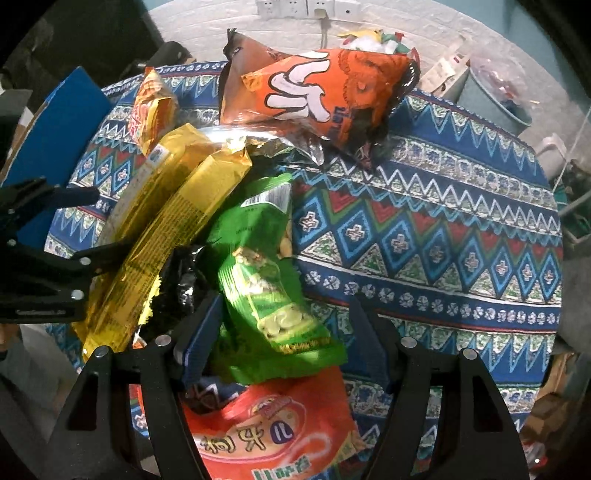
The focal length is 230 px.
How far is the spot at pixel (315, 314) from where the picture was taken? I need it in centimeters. 15.5 centimeters
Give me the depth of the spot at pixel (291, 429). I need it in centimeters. 8.7 centimeters
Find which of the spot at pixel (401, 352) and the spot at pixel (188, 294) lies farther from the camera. the spot at pixel (188, 294)
